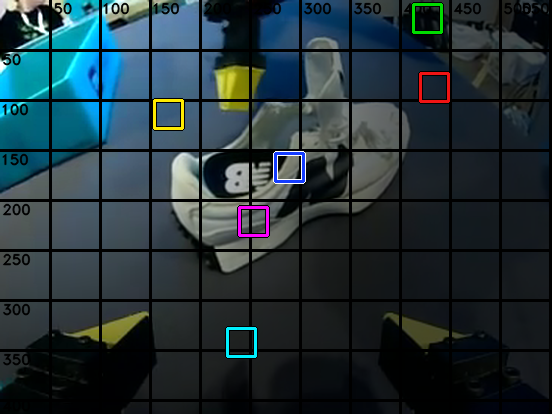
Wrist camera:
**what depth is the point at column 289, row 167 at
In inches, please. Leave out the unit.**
10.7

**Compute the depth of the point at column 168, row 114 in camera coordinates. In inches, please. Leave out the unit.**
19.6

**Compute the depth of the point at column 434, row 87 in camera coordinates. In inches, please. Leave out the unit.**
18.5

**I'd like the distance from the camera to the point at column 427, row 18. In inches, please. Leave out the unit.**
75.8

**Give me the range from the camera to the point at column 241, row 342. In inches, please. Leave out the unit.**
11.0

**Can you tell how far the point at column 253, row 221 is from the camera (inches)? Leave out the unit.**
11.2

